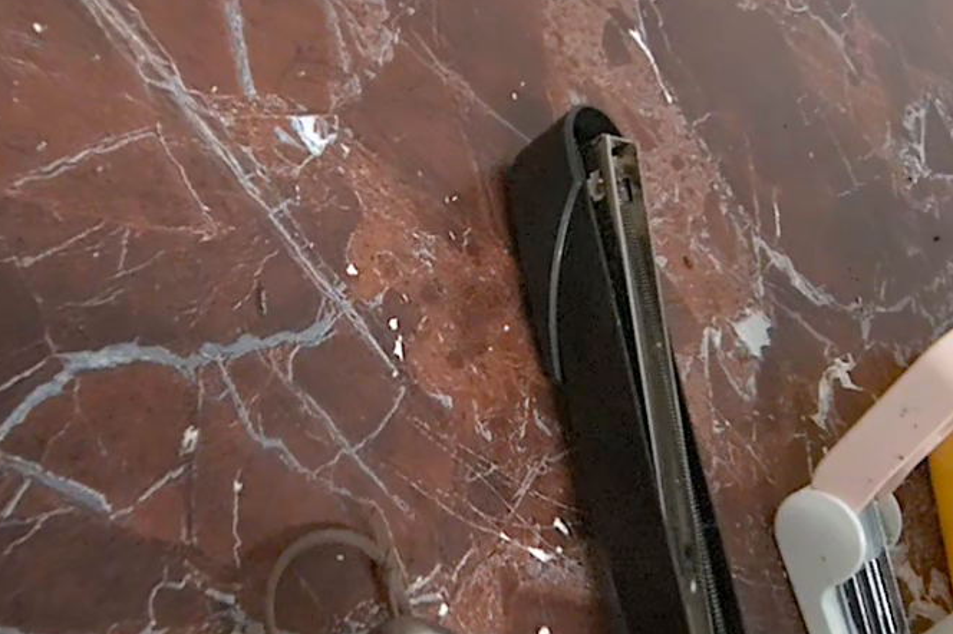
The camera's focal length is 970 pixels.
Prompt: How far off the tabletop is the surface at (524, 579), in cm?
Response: 0.0 centimeters

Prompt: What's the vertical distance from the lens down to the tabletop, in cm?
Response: 17.1 centimeters

